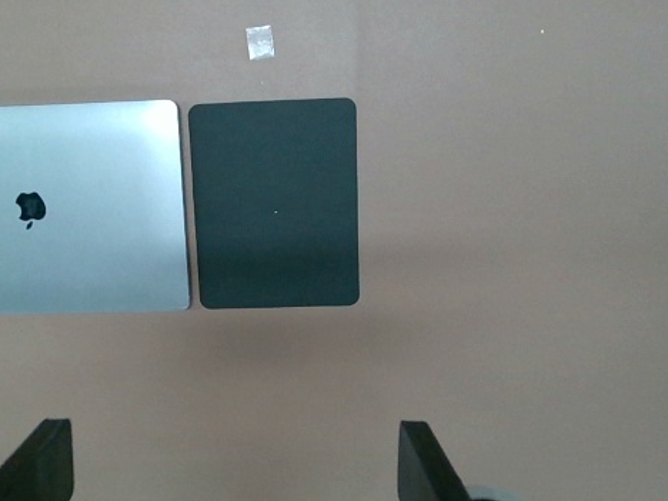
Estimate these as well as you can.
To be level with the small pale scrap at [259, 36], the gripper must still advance 38 cm.
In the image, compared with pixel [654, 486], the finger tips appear higher.
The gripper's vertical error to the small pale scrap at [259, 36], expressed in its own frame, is 21 cm up.
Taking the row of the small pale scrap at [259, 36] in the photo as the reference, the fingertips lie below it.
